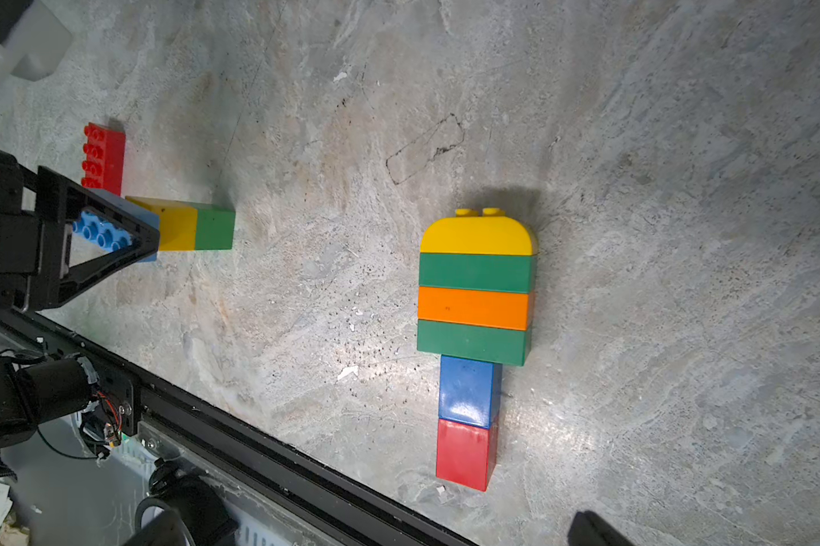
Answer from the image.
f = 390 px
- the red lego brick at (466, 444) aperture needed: 1.4 inches
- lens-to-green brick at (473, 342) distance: 8.9 inches
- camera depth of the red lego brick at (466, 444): 9.4 inches
